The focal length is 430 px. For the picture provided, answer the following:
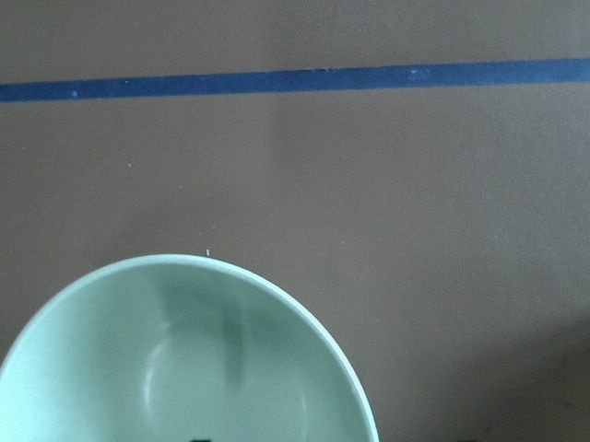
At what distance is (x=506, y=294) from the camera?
0.576 ft

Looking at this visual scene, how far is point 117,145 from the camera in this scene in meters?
0.207

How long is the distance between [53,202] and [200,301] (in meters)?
0.096

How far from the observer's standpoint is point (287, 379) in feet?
0.593

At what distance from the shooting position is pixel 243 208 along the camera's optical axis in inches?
7.68

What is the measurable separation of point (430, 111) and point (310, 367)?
121mm

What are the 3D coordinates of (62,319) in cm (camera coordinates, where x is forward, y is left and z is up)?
(15.1, 8.3, -3.5)

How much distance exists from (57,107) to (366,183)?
0.518 feet

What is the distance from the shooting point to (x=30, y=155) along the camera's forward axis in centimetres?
21.4

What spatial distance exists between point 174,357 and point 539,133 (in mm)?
183

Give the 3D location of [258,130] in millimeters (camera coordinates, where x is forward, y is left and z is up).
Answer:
(196, 17, 41)

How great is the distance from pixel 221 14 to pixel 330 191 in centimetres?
10.0

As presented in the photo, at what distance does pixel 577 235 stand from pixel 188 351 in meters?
0.170

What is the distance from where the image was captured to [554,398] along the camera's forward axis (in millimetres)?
170

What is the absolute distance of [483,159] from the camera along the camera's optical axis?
0.592 ft

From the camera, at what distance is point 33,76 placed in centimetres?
21.6

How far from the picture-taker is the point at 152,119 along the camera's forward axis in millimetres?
205

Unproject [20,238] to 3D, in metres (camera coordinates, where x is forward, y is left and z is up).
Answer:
(0.212, 0.137, -0.009)
